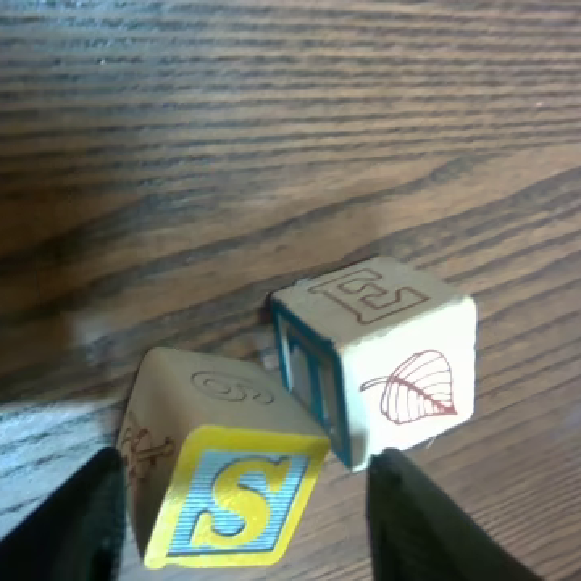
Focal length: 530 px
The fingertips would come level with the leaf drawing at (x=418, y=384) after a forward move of 1.2 cm.
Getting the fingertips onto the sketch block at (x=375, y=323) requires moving 2.5 cm right, 2.4 cm up and 1.4 cm forward.
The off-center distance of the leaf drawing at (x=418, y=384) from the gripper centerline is 3.5 cm right.
